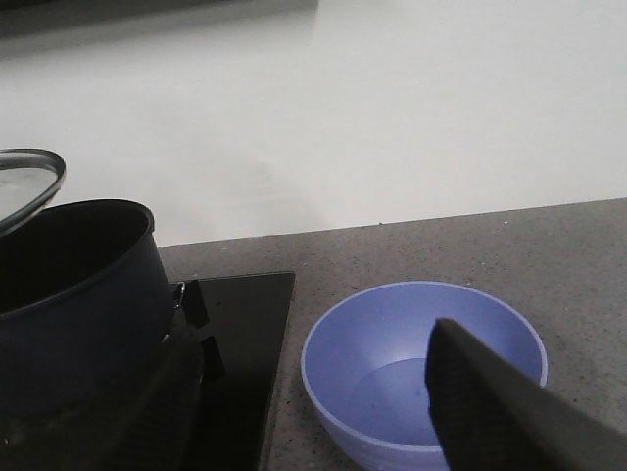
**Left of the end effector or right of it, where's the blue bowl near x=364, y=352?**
right

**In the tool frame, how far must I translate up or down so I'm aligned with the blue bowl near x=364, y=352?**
down: 6.1 in

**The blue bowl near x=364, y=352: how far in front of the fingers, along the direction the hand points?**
about 8.5 in

